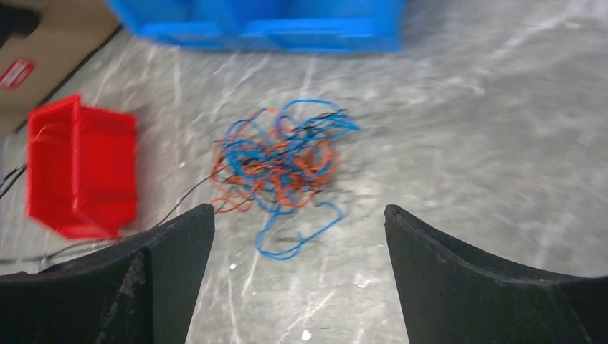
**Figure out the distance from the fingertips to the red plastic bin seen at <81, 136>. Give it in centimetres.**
34.6 cm

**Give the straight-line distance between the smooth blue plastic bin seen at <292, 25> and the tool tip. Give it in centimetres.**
17.9 cm

